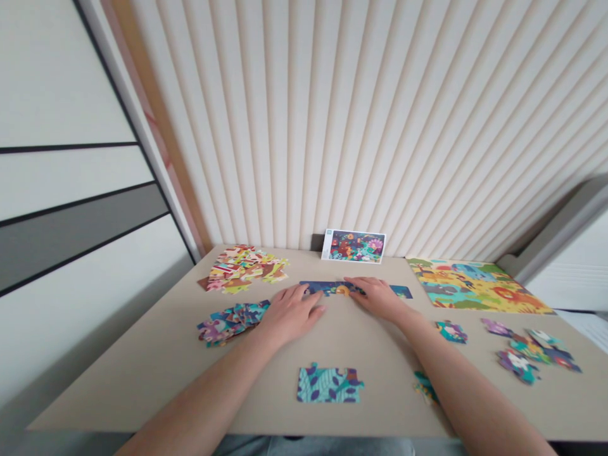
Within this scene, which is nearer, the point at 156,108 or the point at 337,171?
the point at 156,108

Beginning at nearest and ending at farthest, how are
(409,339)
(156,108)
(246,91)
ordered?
1. (409,339)
2. (156,108)
3. (246,91)

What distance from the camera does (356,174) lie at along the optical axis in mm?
1092

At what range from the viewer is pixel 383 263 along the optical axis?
1.858 feet

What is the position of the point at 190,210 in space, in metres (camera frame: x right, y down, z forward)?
(-0.293, -0.062, 0.563)

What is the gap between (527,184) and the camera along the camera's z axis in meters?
0.41

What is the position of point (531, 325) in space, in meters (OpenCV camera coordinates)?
(0.497, 0.284, 0.366)

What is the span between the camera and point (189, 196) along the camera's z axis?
534 millimetres

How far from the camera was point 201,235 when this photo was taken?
624 mm

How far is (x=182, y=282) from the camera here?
0.48 meters

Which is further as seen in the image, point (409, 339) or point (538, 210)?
point (538, 210)

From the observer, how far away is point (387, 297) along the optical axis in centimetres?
36.5

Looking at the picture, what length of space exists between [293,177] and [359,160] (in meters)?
0.39

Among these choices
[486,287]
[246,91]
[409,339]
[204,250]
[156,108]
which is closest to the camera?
[409,339]

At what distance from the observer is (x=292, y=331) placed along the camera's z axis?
1.094ft

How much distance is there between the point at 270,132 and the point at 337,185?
19.32 inches

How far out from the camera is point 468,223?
1.609 ft

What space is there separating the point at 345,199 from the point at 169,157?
91.1 centimetres

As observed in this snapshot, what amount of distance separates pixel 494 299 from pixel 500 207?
1.026 ft

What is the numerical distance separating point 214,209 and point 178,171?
88.7 cm

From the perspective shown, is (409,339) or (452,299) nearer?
(409,339)

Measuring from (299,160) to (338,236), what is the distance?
2.522ft

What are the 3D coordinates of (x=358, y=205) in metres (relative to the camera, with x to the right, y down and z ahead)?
(0.343, -0.189, 1.186)
